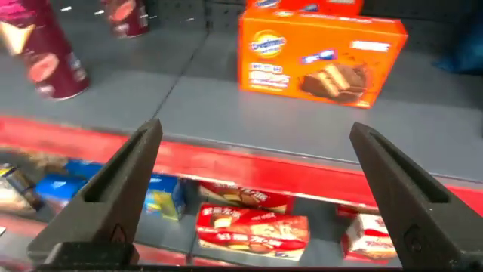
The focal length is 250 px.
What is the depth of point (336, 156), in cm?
27.9
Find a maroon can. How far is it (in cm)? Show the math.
Location: (32, 33)
Endpoints: (20, 57), (63, 34)
Apparent size = √((63 − 20)² + (57 − 34)²) = 49 px
Physical size ≈ 5.7 cm
Depth = focal length × physical size / apparent size = 250 × 5.7 / 49 = 29.1 cm
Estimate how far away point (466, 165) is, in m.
0.272
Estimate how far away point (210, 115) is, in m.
0.323
